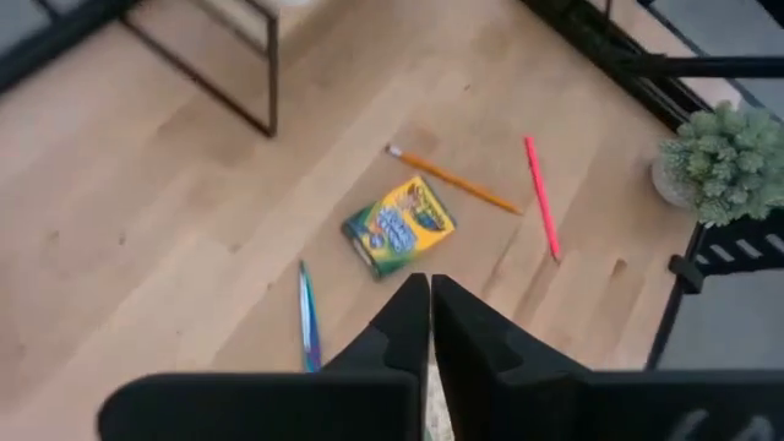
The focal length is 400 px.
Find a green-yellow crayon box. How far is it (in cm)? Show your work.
Location: (404, 224)
Edge pixels: (359, 253), (439, 199)
Size in the image = √((439 − 359)² + (253 − 199)²) = 97 px
Real size ≈ 10.6 cm
Depth = focal length × real size / size in the image = 400 × 10.6 / 97 = 43.7 cm
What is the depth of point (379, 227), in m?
0.405
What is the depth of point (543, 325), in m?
0.462
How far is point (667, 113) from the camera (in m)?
0.599
